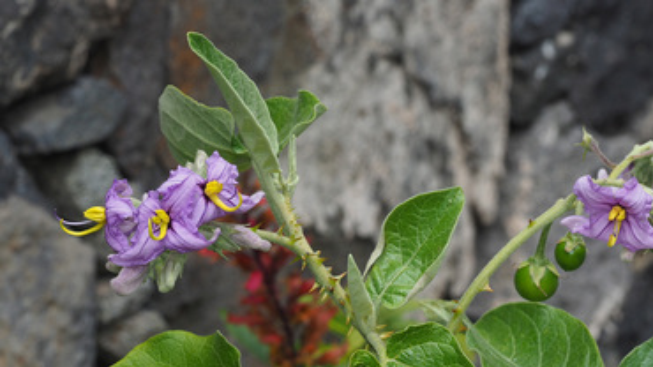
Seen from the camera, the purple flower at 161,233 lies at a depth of 0.388 m.
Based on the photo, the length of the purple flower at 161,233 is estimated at 0.030 m.
